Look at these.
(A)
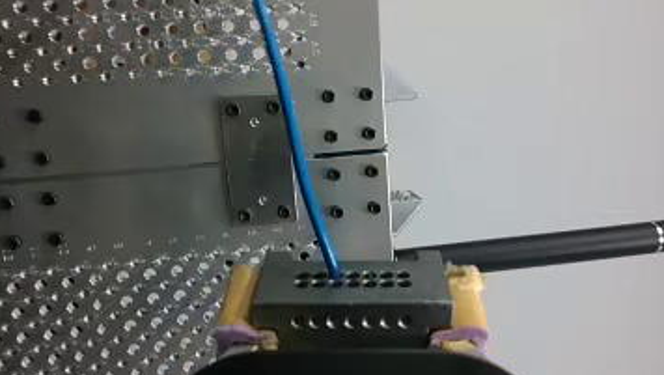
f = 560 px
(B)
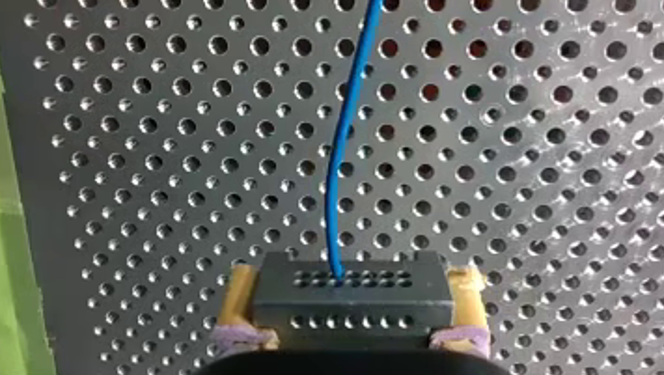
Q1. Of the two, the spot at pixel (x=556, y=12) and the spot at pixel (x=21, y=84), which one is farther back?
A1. The spot at pixel (x=21, y=84)

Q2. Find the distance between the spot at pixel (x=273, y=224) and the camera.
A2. 31.3 cm

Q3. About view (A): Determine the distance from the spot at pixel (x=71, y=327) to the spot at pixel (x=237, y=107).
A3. 21.0 cm

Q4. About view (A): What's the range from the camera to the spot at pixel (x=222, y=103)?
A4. 42.0 cm

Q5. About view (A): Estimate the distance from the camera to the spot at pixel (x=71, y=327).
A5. 43.2 cm

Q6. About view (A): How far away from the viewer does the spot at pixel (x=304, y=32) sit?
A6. 42.5 cm

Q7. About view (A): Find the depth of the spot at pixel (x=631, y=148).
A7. 49.8 cm

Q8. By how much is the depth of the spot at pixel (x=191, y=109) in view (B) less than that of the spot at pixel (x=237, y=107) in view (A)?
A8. 12.8 cm

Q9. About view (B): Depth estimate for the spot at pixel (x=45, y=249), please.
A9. 33.5 cm

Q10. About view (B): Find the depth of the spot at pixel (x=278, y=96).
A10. 28.4 cm

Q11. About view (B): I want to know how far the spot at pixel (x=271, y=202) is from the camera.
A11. 31.3 cm

